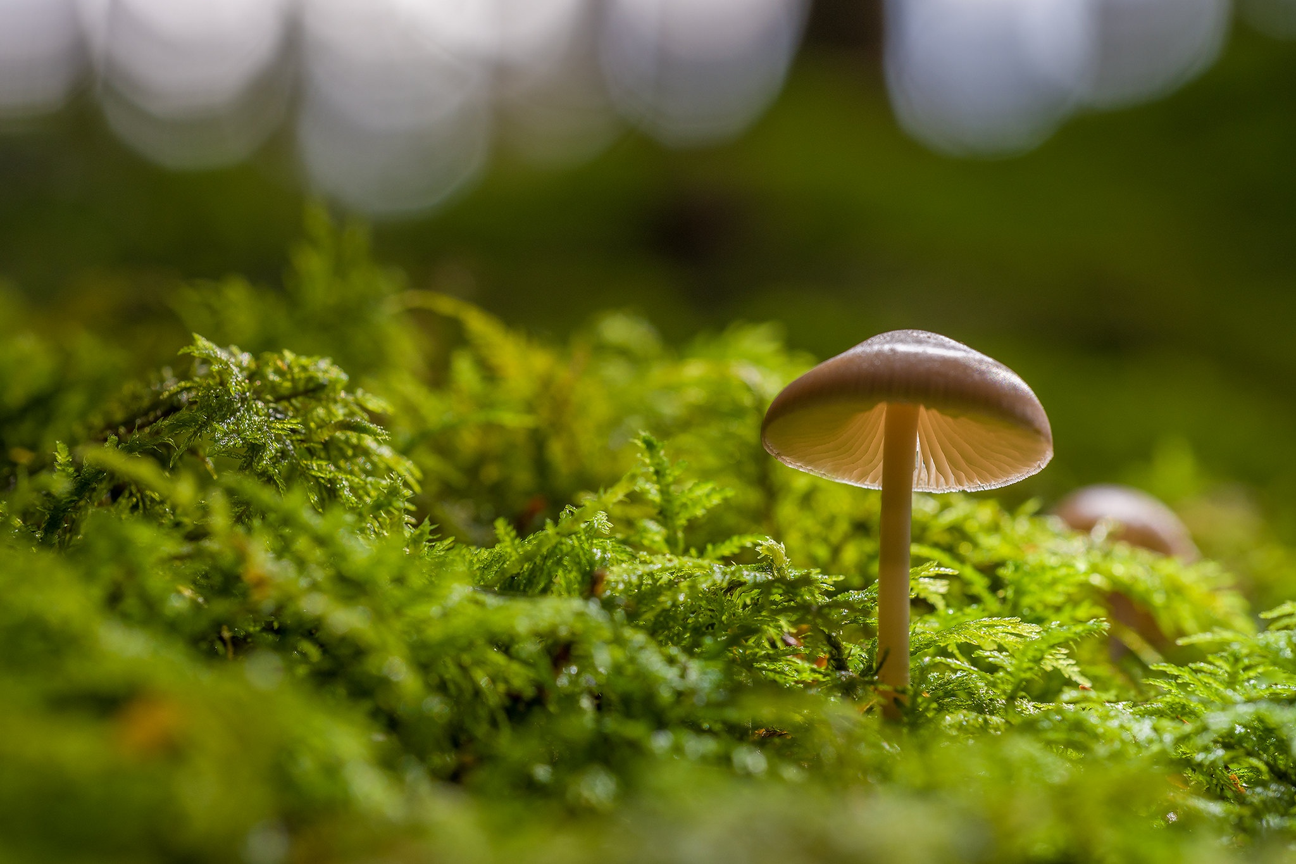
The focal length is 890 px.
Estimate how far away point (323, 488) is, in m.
0.08
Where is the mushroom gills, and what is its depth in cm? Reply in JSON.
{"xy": [936, 447], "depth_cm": 9.5}
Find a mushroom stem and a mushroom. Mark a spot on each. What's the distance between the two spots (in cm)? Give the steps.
Mushroom stem: pixel (896, 549), depth ≈ 7.5 cm
Mushroom: pixel (909, 447), depth ≈ 7.8 cm
Gap in the image plane ≈ 0.9 cm
Depth gap = 7.8 - 7.5 = 0.3 cm
Straight-line distance = sqrt(gap in the image plane^2 + depth gap^2) = sqrt(0.9^2 + 0.3^2) = 0.9 cm
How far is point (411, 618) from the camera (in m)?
0.06
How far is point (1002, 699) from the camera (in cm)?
7.2
